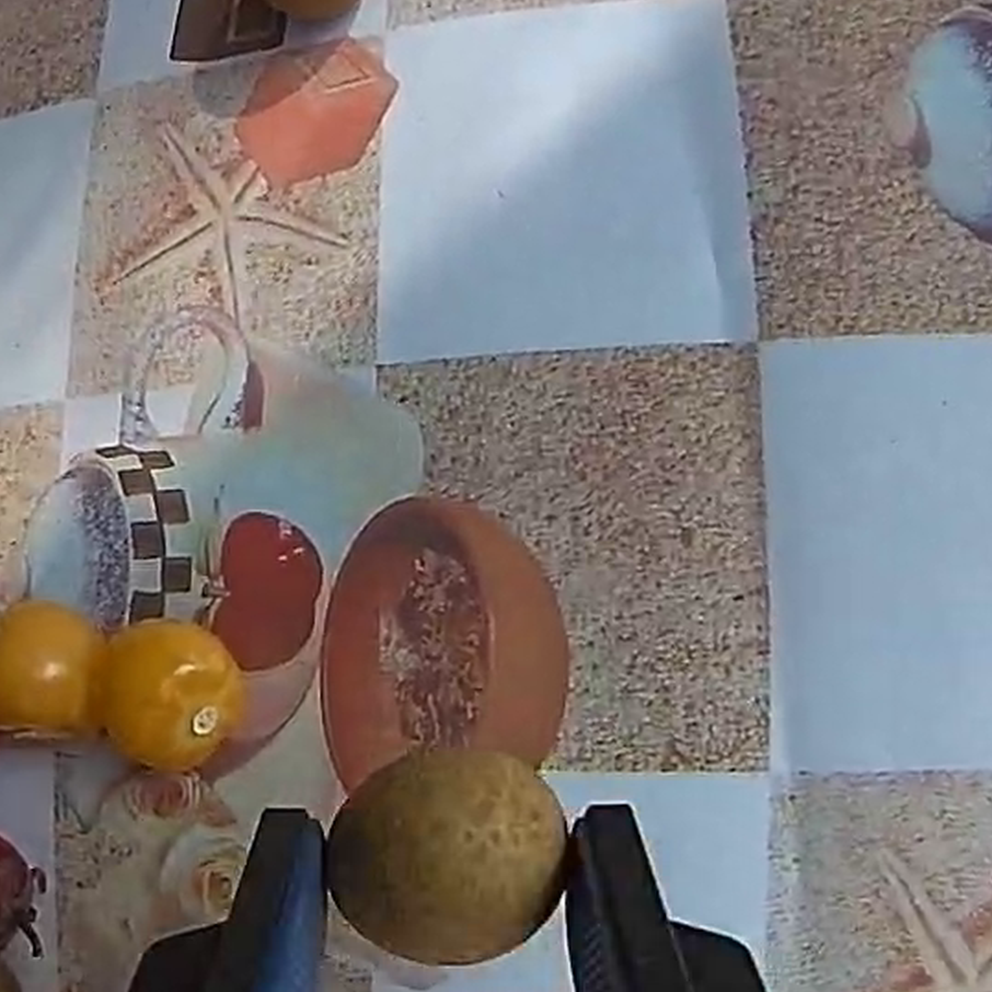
Input: Does sliding the brown fruit seen at [442, 853] across to the yellow tomato seen at [166, 680] bring it closer to the camera or take it farther from the camera?
Output: farther
Input: Moving the yellow tomato seen at [166, 680] toward the brown fruit seen at [442, 853]: is that a move to the left or to the right in this view?
Output: right
Input: Is the brown fruit seen at [442, 853] less broad than 40 millimetres? (Y/N)
Output: Y
Input: If the fingers spread to 10 millimetres, is the yellow tomato seen at [166, 680] too wide for them? (Y/N)
Output: Y
Input: Looking from the brown fruit seen at [442, 853] in the image, is the yellow tomato seen at [166, 680] up or down?
Output: up
